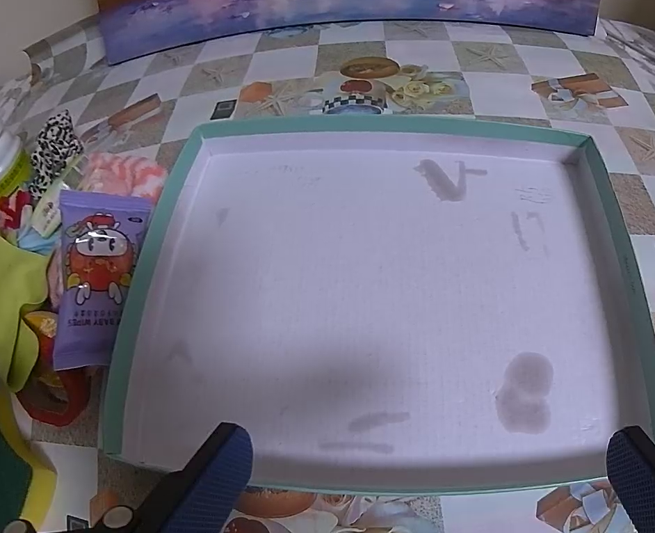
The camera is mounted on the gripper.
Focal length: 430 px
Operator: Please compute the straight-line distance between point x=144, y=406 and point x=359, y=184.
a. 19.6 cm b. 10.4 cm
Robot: a
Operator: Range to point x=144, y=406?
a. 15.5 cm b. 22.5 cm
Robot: b
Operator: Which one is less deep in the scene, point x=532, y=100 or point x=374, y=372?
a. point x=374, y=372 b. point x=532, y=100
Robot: a
